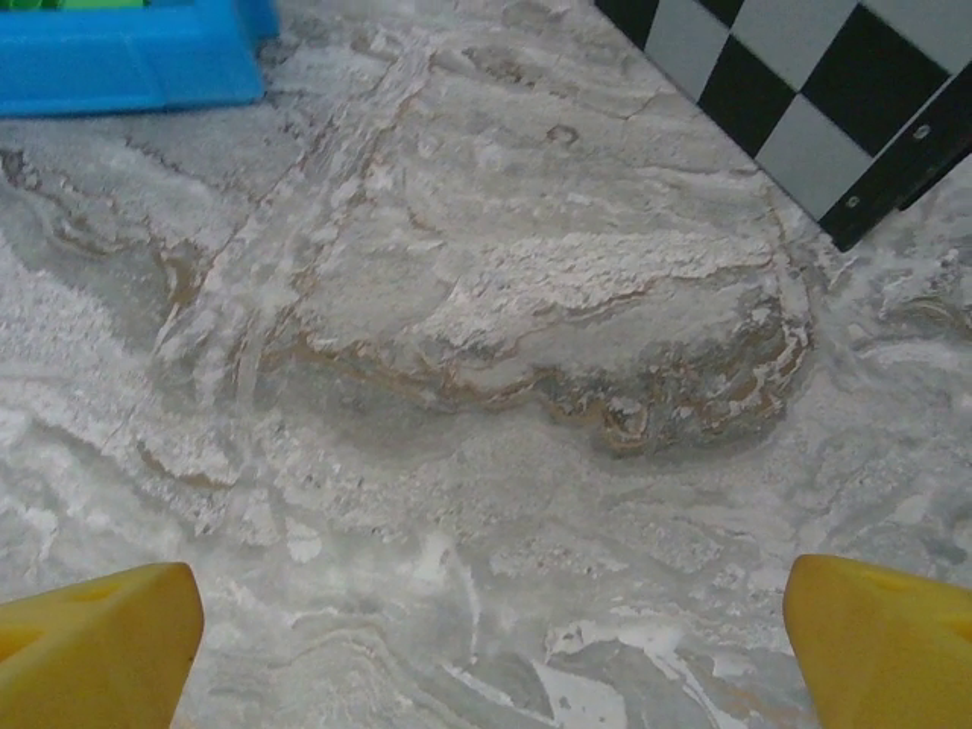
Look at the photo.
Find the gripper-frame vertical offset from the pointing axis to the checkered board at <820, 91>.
7.1 cm up.
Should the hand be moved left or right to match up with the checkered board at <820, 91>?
Right.
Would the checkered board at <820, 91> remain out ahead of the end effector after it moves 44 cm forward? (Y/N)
N.
